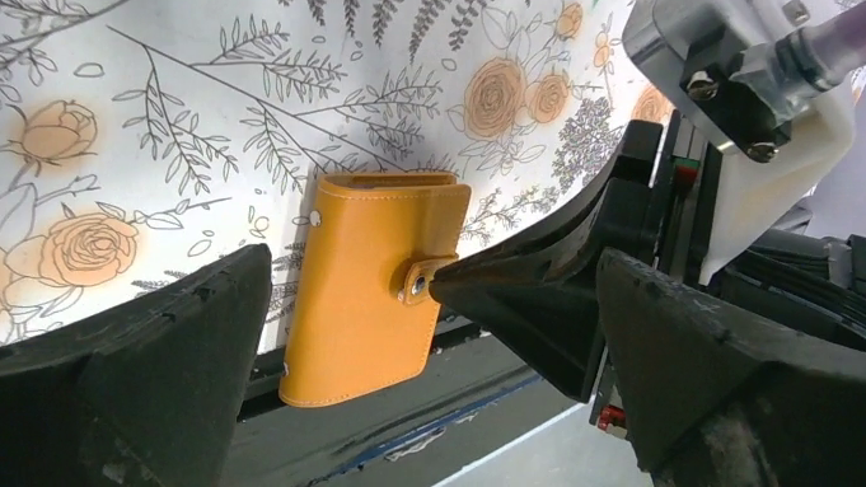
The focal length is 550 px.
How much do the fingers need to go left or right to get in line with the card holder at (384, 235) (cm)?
left: 2.0 cm
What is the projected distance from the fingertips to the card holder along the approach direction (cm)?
roughly 4.9 cm
